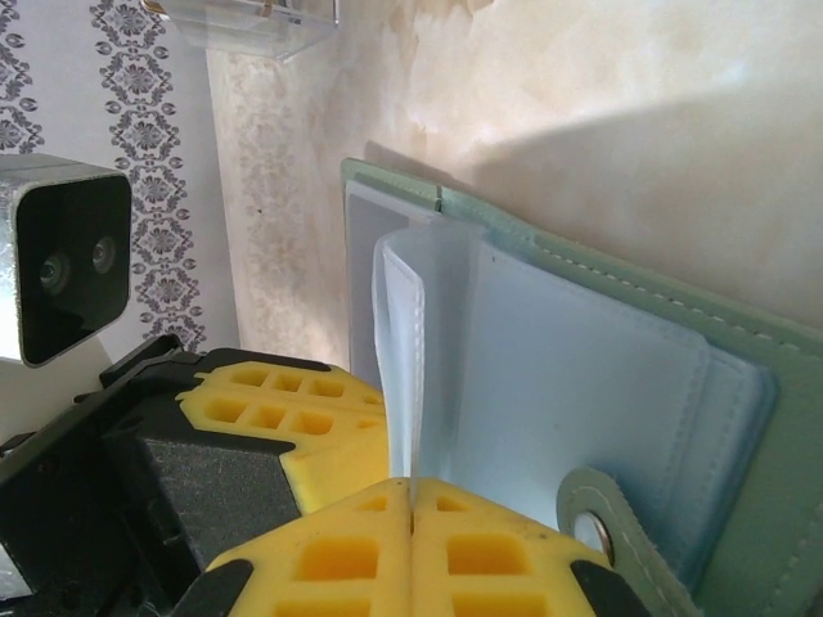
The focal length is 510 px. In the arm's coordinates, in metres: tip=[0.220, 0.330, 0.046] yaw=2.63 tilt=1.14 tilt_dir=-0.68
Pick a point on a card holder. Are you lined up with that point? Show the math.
Card holder: pixel (524, 378)
Going straight down, the gripper lands at: (538, 466)
Gap right in the image ≈ -0.006 m
Gap up in the image ≈ 0.017 m
Image right, in the arm's axes = (cos(yaw), sin(yaw)) = (cos(2.63), sin(2.63)) = (-0.872, 0.490)
Image up, in the arm's axes = (-sin(yaw), cos(yaw)) = (-0.490, -0.872)
Move = gap right * image right + gap up * image up = -0.006 * (-0.872, 0.490) + 0.017 * (-0.490, -0.872) = (-0.003, -0.018) m
New position = tip + move = (0.220, 0.330) + (-0.003, -0.018) = (0.217, 0.312) m
Length of the move = sqrt((-0.003)^2 + (-0.018)^2) = 0.018 m
Lined up (within 0.02 m)? 0.018 < 0.02, so yes
